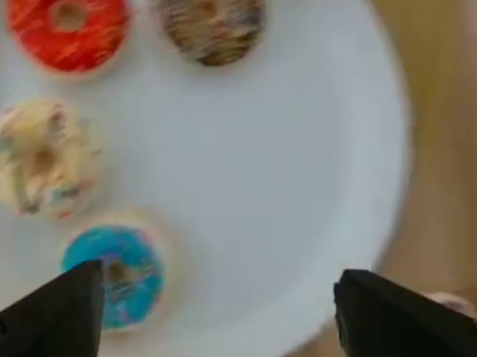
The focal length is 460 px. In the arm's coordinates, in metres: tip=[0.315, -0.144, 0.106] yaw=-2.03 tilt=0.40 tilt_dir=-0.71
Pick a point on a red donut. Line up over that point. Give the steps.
Red donut: pixel (67, 9)
Where the gripper would land: (188, 257)
Gap right in the picture ~ -0.047 m
Gap up in the picture ~ 0.095 m
Picture right, in the arm's axes = (cos(yaw), sin(yaw)) = (cos(-2.03), sin(-2.03)) = (-0.443, -0.896)
Picture up, in the arm's axes = (-sin(yaw), cos(yaw)) = (0.896, -0.443)
Move = gap right * picture right + gap up * picture up = -0.047 * (-0.443, -0.896) + 0.095 * (0.896, -0.443) = (0.106, 0.000) m
New position = tip + move = (0.315, -0.144) + (0.106, 0.000) = (0.421, -0.144) m
Length of the move = sqrt(0.106**2 + 0.000**2) = 0.106 m
Lined up to begin with (within 0.02 m)? 0.106 >= 0.02, so no
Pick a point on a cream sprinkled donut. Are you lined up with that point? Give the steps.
Cream sprinkled donut: pixel (41, 157)
Where the gripper would land: (188, 257)
Gap right in the picture ~ -0.057 m
Gap up in the picture ~ 0.040 m
Picture right, in the arm's axes = (cos(yaw), sin(yaw)) = (cos(-2.03), sin(-2.03)) = (-0.443, -0.896)
Picture up, in the arm's axes = (-sin(yaw), cos(yaw)) = (0.896, -0.443)
Move = gap right * picture right + gap up * picture up = -0.057 * (-0.443, -0.896) + 0.040 * (0.896, -0.443) = (0.061, 0.033) m
New position = tip + move = (0.315, -0.144) + (0.061, 0.033) = (0.376, -0.111) m
Length of the move = sqrt(0.061**2 + 0.033**2) = 0.069 m
Lined up (within 0.02 m)? 0.069 >= 0.02, so no
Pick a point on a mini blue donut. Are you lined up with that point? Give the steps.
Mini blue donut: pixel (116, 270)
Where the gripper would land: (188, 257)
Gap right in the picture ~ -0.029 m
Gap up in the picture ~ -0.004 m
Picture right, in the arm's axes = (cos(yaw), sin(yaw)) = (cos(-2.03), sin(-2.03)) = (-0.443, -0.896)
Picture up, in the arm's axes = (-sin(yaw), cos(yaw)) = (0.896, -0.443)
Move = gap right * picture right + gap up * picture up = -0.029 * (-0.443, -0.896) + (-0.004) * (0.896, -0.443) = (0.009, 0.028) m
New position = tip + move = (0.315, -0.144) + (0.009, 0.028) = (0.324, -0.116) m
Length of the move = sqrt(0.009**2 + 0.028**2) = 0.029 m
Lined up (within 0.02 m)? 0.029 >= 0.02, so no
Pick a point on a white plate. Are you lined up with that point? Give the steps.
White plate: pixel (347, 113)
Where the gripper would land: (188, 257)
Gap right in the picture ~ 0.065 m
Gap up in the picture ~ 0.059 m
Picture right, in the arm's axes = (cos(yaw), sin(yaw)) = (cos(-2.03), sin(-2.03)) = (-0.443, -0.896)
Picture up, in the arm's axes = (-sin(yaw), cos(yaw)) = (0.896, -0.443)
Move = gap right * picture right + gap up * picture up = 0.065 * (-0.443, -0.896) + 0.059 * (0.896, -0.443) = (0.024, -0.084) m
New position = tip + move = (0.315, -0.144) + (0.024, -0.084) = (0.339, -0.228) m
Length of the move = sqrt(0.024**2 + (-0.084)**2) = 0.087 m
Lined up (within 0.02 m)? 0.087 >= 0.02, so no
